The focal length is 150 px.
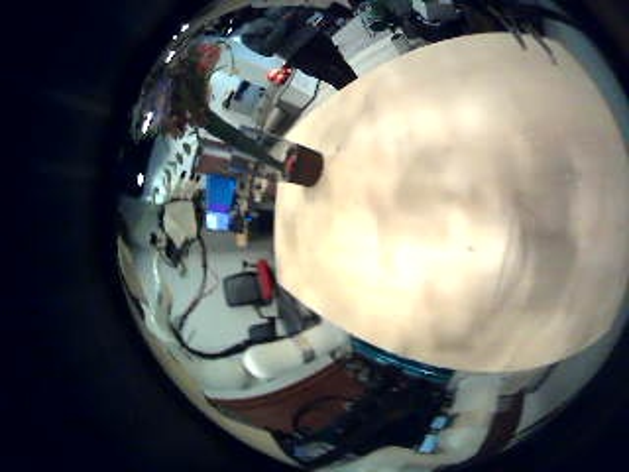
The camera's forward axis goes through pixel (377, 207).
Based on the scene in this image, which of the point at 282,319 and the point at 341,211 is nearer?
the point at 341,211

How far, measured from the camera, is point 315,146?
467 millimetres

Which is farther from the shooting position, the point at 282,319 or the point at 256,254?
the point at 256,254

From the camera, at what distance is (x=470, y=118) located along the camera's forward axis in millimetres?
204

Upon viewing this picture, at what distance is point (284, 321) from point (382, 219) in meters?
1.656

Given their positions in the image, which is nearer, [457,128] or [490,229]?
[490,229]

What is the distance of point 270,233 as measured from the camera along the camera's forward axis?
7.159ft

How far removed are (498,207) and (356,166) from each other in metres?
0.297

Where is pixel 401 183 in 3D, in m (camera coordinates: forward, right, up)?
(0.271, 0.045, 0.045)

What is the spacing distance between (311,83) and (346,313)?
329.0 cm

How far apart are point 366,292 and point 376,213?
173mm

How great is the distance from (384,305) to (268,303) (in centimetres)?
214.7

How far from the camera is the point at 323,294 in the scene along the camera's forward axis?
0.375m

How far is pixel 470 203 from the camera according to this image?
20.1 cm

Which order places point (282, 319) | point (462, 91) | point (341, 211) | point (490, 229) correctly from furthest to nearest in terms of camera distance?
1. point (282, 319)
2. point (341, 211)
3. point (462, 91)
4. point (490, 229)

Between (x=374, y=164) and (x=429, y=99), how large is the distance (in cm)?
18.2

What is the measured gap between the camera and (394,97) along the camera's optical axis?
0.300 m

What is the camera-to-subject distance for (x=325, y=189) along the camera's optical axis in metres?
0.403

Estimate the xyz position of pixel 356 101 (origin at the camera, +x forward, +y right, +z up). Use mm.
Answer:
(374, -62, 315)

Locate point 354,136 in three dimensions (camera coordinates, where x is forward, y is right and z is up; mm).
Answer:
(359, -60, 185)

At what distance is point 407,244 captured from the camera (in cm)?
25.3

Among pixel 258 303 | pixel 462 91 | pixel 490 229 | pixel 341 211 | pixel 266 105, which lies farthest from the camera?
pixel 266 105

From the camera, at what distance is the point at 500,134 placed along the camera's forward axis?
0.176 m
